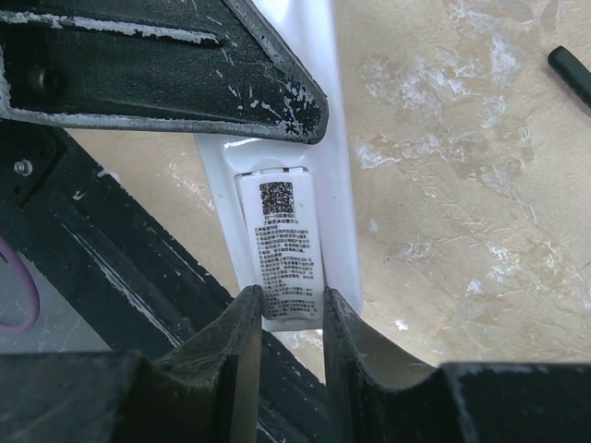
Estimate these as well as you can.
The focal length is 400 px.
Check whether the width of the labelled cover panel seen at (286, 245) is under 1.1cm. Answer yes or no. no
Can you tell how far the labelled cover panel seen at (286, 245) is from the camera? 136mm
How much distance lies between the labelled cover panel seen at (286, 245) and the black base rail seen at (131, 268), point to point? 225mm
